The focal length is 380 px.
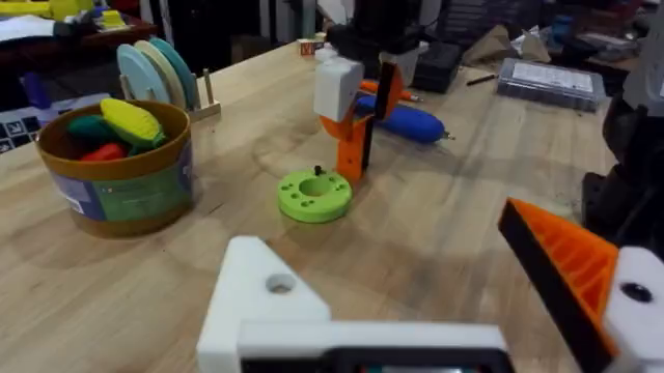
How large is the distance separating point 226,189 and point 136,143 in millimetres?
119

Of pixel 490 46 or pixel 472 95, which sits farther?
pixel 490 46

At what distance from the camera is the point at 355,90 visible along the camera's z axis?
1.313 feet

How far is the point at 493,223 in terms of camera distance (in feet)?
1.47

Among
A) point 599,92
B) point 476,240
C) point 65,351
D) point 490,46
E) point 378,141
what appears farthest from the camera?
point 490,46

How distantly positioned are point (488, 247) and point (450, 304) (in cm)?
9.9

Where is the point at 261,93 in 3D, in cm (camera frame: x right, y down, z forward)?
(-12.7, -18.3, 71.7)

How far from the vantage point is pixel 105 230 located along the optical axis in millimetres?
386

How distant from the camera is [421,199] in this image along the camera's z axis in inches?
18.80

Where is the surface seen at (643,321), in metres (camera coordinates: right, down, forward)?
(0.125, 0.052, 0.150)

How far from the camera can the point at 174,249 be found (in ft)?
1.26

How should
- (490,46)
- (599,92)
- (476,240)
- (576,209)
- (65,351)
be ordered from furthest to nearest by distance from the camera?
1. (490,46)
2. (599,92)
3. (576,209)
4. (476,240)
5. (65,351)

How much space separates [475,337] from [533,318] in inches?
11.35

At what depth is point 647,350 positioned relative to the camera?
15.0 cm

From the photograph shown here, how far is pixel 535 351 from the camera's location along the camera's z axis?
31.6cm

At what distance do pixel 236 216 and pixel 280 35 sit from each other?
8.866ft

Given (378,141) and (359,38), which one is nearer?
(359,38)

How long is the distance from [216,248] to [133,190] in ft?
0.32

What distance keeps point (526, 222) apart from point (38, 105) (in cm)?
55.6

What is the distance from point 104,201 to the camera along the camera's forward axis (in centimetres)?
36.1

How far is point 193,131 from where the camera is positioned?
58.6cm

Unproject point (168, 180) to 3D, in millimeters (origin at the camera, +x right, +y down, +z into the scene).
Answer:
(-165, -10, 389)

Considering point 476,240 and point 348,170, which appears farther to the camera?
point 348,170
